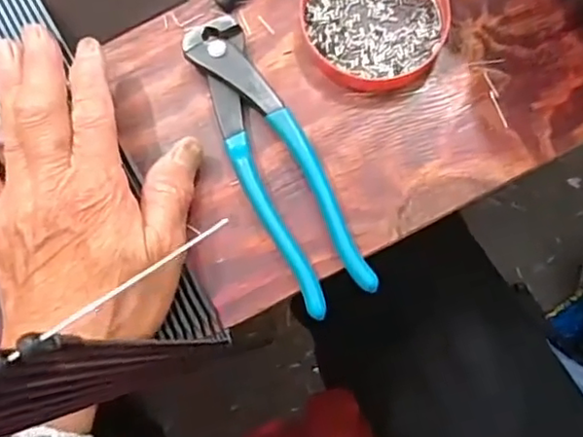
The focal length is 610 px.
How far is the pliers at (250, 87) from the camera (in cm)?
32.0
